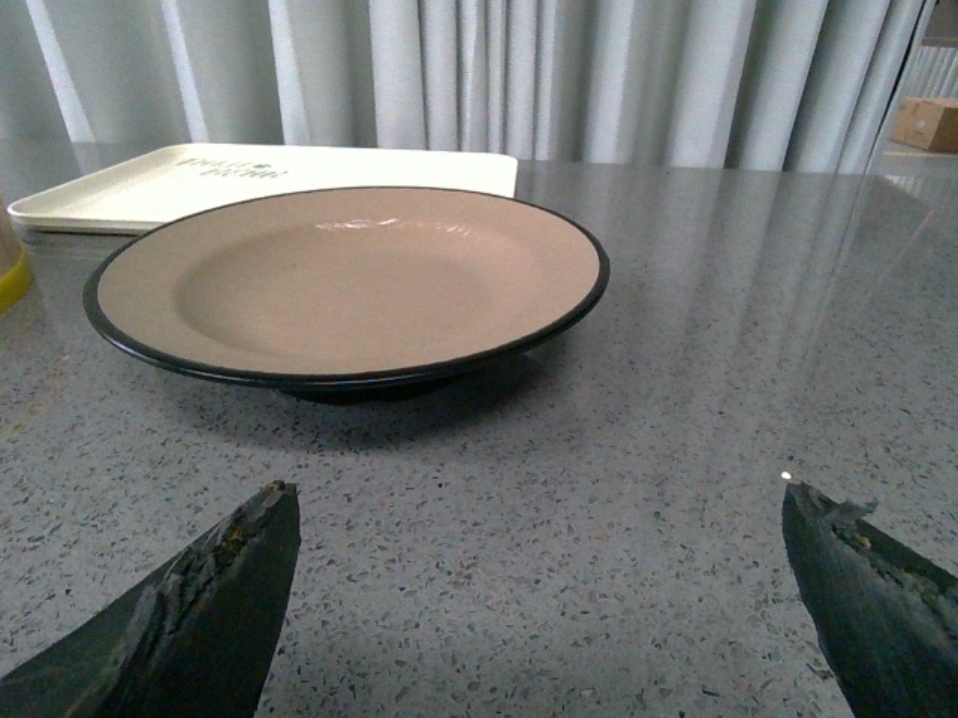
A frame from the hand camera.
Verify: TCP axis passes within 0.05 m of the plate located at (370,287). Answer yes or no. no
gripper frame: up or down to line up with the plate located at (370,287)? down
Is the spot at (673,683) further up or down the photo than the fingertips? down
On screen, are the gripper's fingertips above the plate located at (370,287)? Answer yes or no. no
